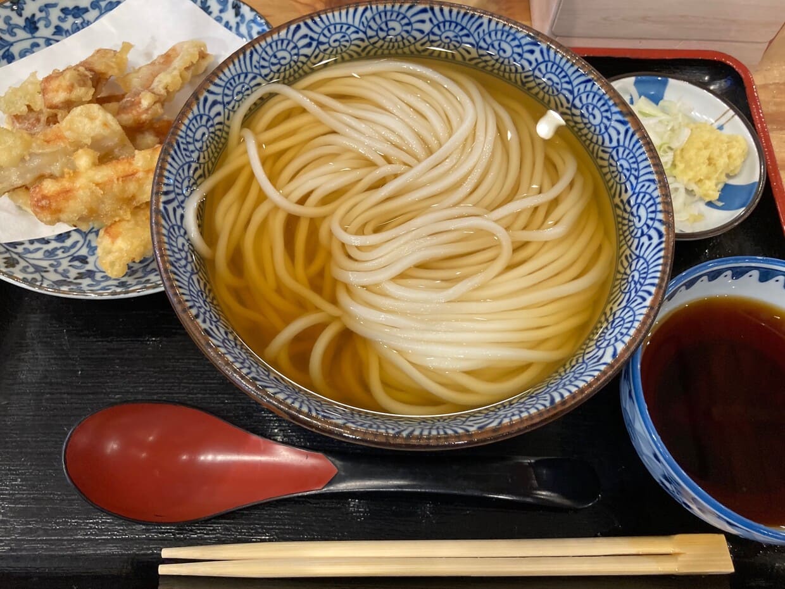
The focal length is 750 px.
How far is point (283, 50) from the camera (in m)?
0.266
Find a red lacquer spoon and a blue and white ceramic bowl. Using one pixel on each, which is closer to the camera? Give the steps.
Red lacquer spoon: at (267, 470), depth ~ 26.1 cm
Blue and white ceramic bowl: at (723, 121), depth ~ 33.1 cm
Compare the depths: 26.1 < 33.1
Closer to the camera: red lacquer spoon
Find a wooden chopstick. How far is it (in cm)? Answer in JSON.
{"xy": [461, 558], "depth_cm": 24.7}
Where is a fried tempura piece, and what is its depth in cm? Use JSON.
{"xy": [95, 190], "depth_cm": 28.4}
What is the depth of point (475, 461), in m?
0.262
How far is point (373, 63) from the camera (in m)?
0.288
